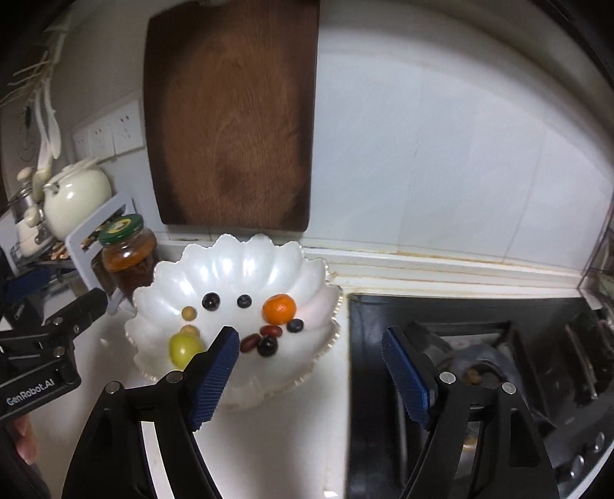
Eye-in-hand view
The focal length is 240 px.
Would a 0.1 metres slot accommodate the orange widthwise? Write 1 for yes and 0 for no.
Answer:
1
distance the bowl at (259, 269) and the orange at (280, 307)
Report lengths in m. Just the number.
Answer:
0.106
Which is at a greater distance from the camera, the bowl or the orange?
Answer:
bowl
